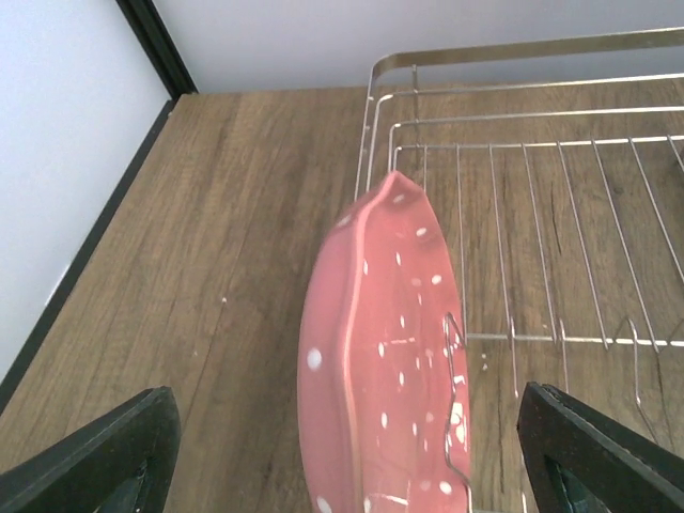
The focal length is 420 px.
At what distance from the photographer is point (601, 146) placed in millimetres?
400

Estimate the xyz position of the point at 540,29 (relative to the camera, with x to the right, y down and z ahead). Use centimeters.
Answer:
(22.0, -26.2, 47.0)

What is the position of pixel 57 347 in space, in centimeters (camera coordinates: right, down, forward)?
(-26.3, 8.0, 37.7)

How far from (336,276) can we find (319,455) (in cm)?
5.6

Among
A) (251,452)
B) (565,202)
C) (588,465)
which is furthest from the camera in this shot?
(565,202)

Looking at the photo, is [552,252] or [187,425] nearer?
[187,425]

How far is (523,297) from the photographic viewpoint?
330mm

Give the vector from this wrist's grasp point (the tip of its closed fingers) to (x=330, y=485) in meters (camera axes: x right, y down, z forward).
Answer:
(-0.005, 0.031, 0.027)

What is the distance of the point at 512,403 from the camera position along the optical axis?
290 mm

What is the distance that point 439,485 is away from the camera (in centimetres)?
23.4

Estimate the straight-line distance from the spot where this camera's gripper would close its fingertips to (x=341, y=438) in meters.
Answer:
0.031

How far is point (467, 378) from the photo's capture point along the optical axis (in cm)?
28.7

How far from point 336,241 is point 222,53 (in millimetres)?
527

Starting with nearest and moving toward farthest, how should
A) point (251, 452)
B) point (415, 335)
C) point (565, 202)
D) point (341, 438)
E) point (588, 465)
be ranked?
point (588, 465)
point (341, 438)
point (415, 335)
point (251, 452)
point (565, 202)

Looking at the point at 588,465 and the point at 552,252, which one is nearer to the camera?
the point at 588,465

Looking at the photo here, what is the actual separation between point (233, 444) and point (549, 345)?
244 millimetres

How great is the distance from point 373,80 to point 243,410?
0.915 ft

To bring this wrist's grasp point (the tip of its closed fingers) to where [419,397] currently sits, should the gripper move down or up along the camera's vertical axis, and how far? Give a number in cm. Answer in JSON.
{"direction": "down", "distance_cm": 3.9}

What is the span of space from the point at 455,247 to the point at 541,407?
29.0cm

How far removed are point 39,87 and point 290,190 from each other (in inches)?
10.55

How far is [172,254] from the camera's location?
41.4cm

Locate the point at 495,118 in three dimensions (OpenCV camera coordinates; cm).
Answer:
(15.8, -15.1, 44.2)

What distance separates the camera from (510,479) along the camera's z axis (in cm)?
26.6

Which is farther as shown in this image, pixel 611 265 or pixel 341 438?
pixel 611 265

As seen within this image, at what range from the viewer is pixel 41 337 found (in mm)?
402

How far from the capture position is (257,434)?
307 millimetres

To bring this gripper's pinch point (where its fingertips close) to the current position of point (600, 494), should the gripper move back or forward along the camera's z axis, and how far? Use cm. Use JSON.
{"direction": "back", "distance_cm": 2.9}
